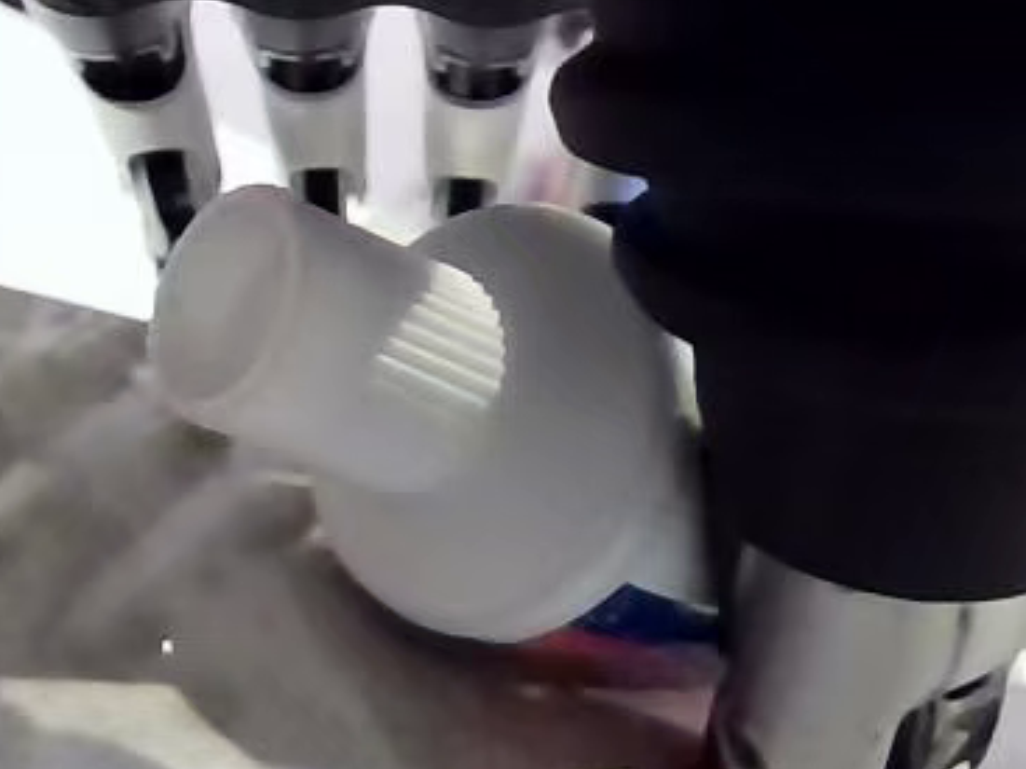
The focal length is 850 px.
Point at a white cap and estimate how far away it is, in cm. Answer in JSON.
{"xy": [320, 342], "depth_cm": 7.1}
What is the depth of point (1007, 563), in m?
0.061
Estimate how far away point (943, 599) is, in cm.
6.5
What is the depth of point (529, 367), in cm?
7.5
